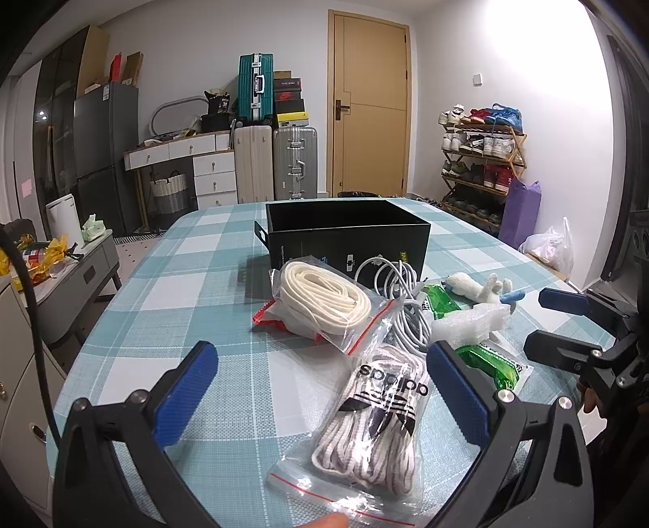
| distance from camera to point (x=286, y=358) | 18.7 centimetres |
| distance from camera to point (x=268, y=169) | 181.8 centimetres |
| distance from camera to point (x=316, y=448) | 10.9 centimetres |
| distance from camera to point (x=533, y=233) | 116.5 centimetres |
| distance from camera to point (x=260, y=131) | 165.3 centimetres |
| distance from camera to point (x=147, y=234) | 174.3 centimetres |
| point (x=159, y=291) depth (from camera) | 25.8 centimetres |
